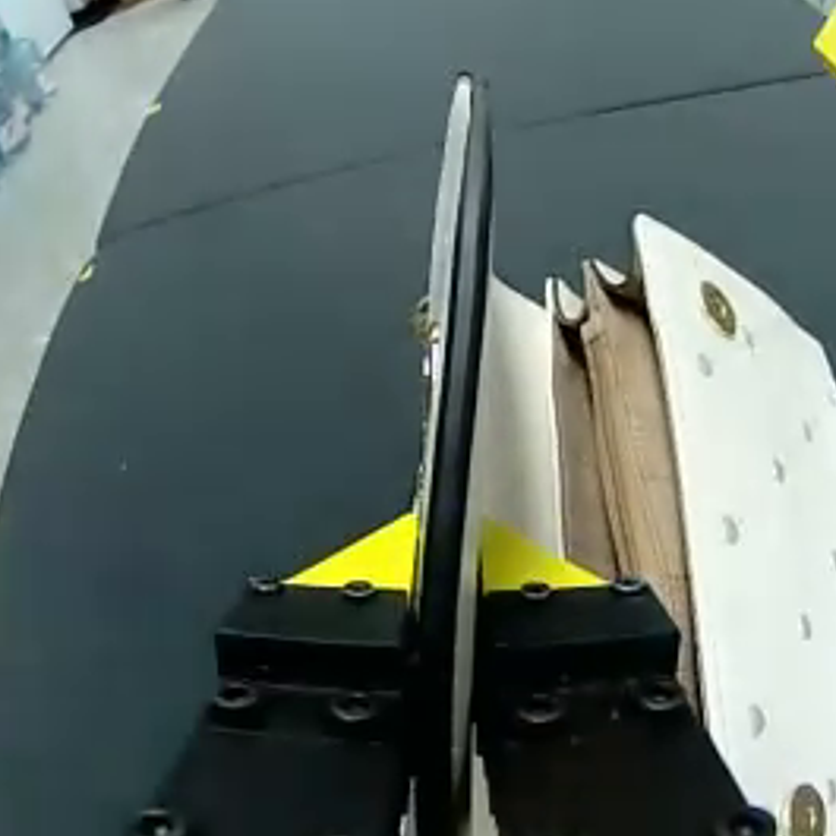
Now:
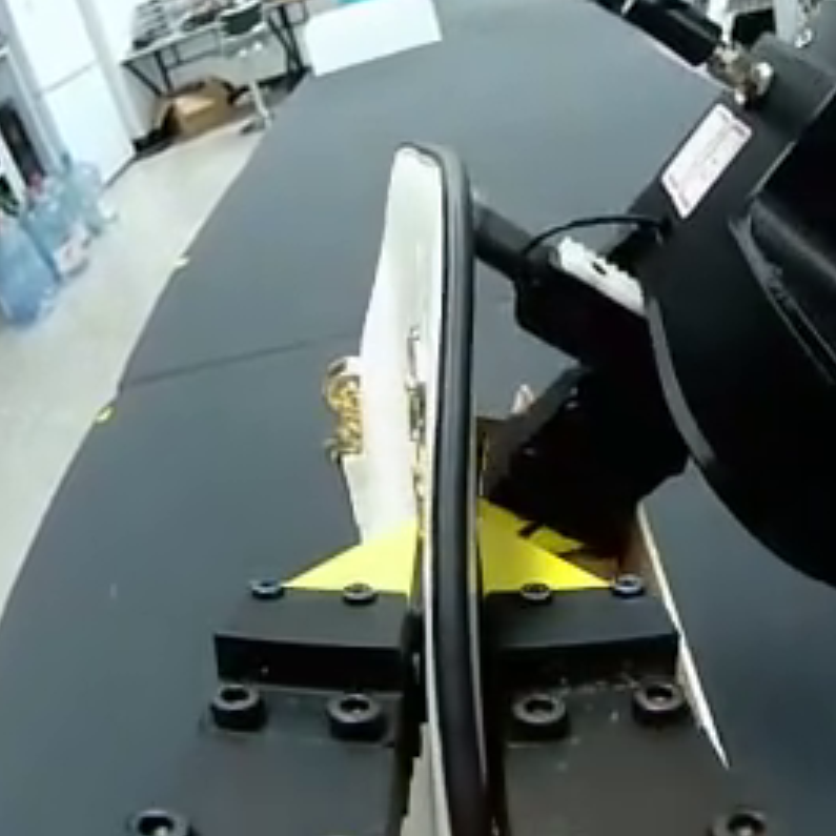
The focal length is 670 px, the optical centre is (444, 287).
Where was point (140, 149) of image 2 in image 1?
[78, 22]
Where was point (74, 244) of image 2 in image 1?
[15, 121]
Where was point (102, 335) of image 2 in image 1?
[49, 211]
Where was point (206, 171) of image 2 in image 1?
[150, 37]
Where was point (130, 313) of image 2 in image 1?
[77, 185]
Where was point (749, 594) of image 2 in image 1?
hidden
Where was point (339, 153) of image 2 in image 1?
out of view
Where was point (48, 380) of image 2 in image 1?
out of view
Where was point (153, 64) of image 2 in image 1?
out of view
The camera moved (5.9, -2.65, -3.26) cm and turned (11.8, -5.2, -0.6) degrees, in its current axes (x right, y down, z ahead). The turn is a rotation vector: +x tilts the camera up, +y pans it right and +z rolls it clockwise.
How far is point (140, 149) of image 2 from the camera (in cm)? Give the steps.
Same point in image 1: (78, 22)
Lens distortion: too large to triangulate
Depth by eye ≈ 515.8 cm
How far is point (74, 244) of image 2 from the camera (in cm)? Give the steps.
Same point in image 1: (15, 121)
Lens distortion: too large to triangulate
Depth by eye ≈ 327.5 cm
